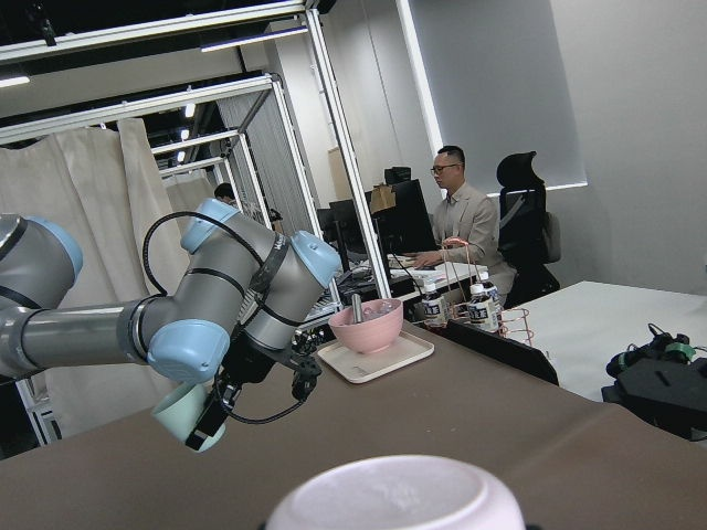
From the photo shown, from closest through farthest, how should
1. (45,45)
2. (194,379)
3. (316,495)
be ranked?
1. (316,495)
2. (194,379)
3. (45,45)

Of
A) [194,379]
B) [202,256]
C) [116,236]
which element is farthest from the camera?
[116,236]

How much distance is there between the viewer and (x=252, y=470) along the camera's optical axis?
878 mm

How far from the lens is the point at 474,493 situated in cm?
12.9

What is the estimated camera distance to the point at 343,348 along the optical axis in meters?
1.377

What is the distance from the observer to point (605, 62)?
9.264 feet

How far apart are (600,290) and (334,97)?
1016 mm

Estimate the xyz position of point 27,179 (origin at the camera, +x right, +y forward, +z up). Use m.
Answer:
(-1.141, 1.773, 0.293)

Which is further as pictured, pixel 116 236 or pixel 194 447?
pixel 116 236

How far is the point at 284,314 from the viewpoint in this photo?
2.199 feet

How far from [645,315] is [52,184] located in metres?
1.922

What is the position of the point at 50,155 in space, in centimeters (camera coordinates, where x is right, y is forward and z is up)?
(-106.7, 178.6, 38.0)

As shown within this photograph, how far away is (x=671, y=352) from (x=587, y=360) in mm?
270

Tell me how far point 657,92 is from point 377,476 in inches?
119.92

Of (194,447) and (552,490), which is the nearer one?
(552,490)

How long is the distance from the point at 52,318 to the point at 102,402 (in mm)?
1459

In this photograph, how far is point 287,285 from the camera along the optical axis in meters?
0.664

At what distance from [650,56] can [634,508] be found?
2.687m

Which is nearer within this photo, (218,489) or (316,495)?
(316,495)

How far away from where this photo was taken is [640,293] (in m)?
1.498

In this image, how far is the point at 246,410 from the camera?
45.41 inches

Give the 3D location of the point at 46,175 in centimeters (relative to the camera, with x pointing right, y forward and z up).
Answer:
(-108.0, 178.7, 31.0)

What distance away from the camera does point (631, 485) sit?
0.597 meters
